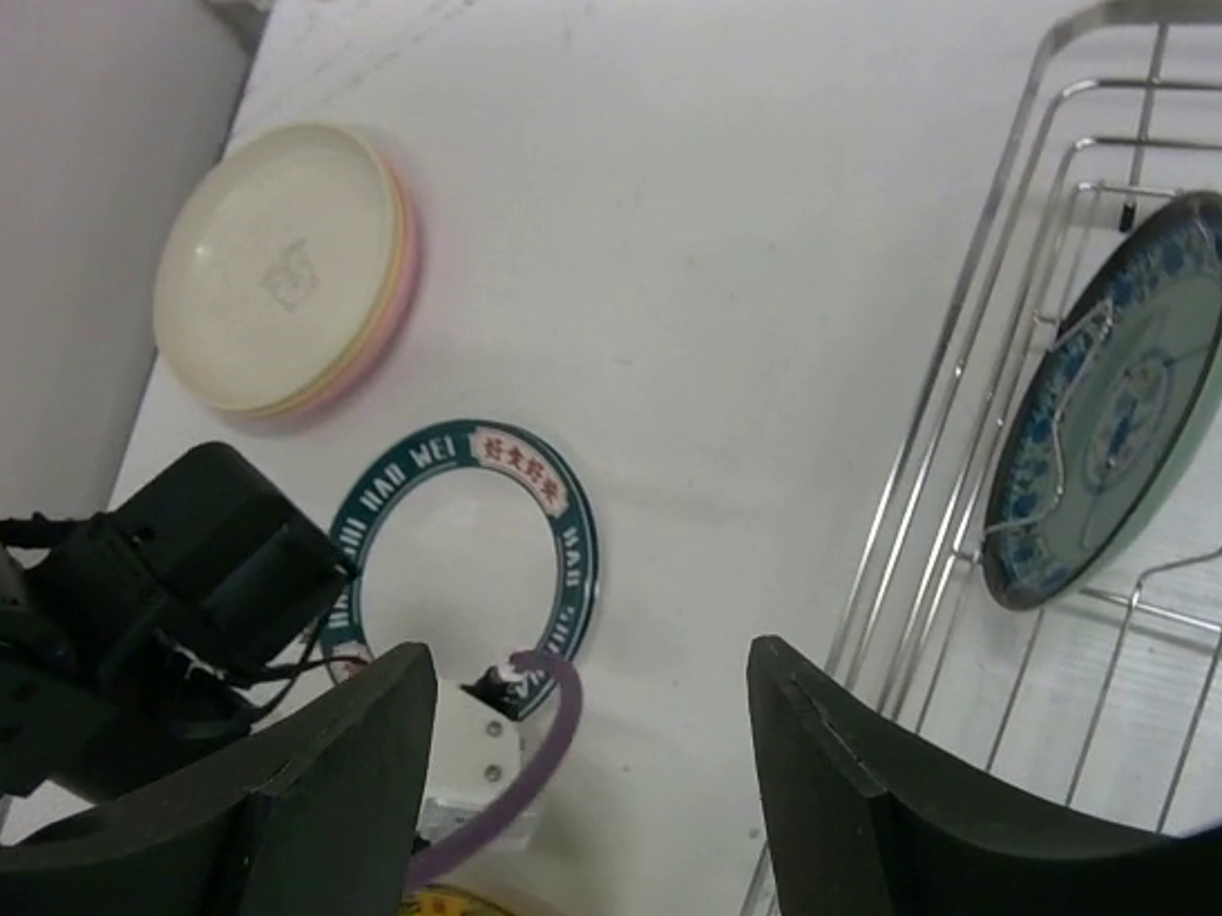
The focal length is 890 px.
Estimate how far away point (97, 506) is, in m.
0.733
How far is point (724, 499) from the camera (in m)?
0.440
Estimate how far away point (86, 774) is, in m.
0.267
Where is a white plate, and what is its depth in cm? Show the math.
Location: (282, 251)
Opposite edges: (191, 390), (361, 135)
Apparent size = √((361 − 191)² + (390 − 135)²) = 306 px
Real size ≈ 19.8 cm
Depth = focal length × real size / apparent size = 890 × 19.8 / 306 = 57.6 cm
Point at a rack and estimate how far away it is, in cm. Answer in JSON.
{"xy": [1156, 702], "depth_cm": 34.5}
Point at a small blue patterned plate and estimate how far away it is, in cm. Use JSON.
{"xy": [1120, 403], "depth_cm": 28.9}
